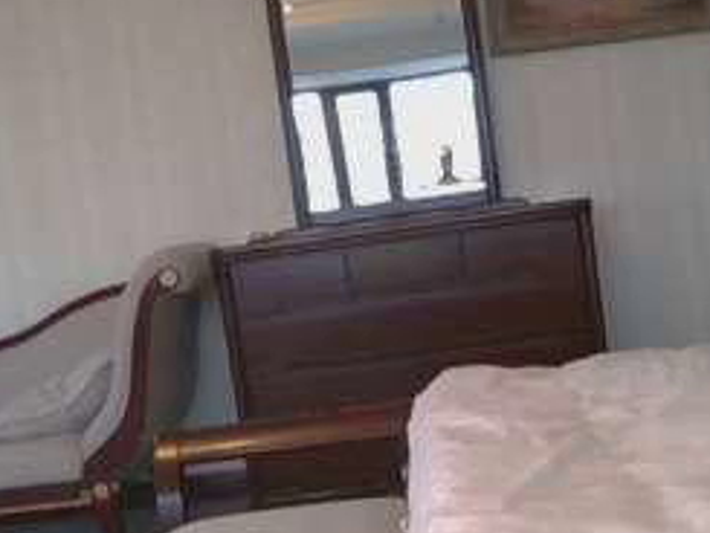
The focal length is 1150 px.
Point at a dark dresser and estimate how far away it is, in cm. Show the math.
Position in the image: (343, 314)
Edges: (226, 334), (595, 275)
Size in the image = √((595 − 226)² + (334 − 275)²) = 374 px
Actual size ≈ 113.9 cm
Depth = focal length × actual size / size in the image = 1150 × 113.9 / 374 = 350.2 cm
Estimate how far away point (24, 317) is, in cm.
398.0
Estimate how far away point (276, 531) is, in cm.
182.5
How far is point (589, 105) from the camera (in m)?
3.93
